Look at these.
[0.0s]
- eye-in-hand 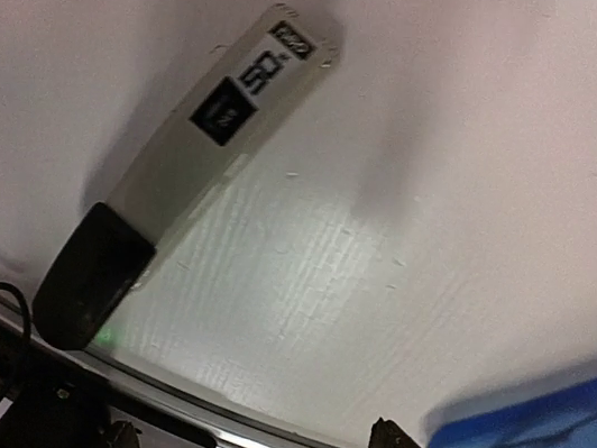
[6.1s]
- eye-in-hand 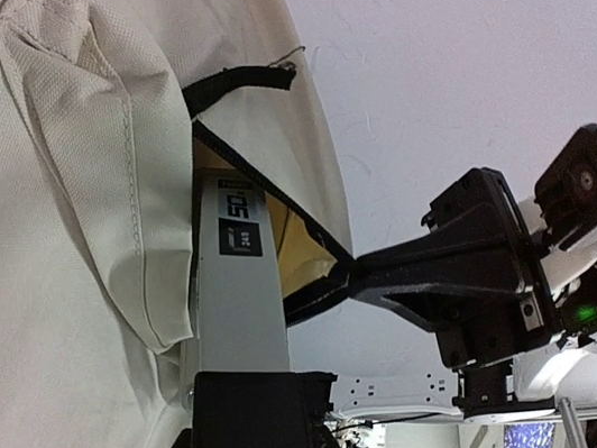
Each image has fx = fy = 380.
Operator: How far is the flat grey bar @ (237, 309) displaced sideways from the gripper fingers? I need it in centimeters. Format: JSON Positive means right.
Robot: {"right_cm": -0.6}
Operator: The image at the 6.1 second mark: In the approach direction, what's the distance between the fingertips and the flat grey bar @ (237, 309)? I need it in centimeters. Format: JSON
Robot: {"answer_cm": 2.4}
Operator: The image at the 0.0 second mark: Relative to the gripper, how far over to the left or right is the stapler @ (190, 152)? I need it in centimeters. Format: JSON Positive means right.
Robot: {"right_cm": -2.0}
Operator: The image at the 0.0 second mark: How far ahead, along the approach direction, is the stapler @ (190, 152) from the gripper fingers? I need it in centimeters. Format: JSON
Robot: {"answer_cm": 4.7}
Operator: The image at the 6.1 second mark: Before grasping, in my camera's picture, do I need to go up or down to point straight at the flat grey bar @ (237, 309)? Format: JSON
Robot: {"answer": "up"}
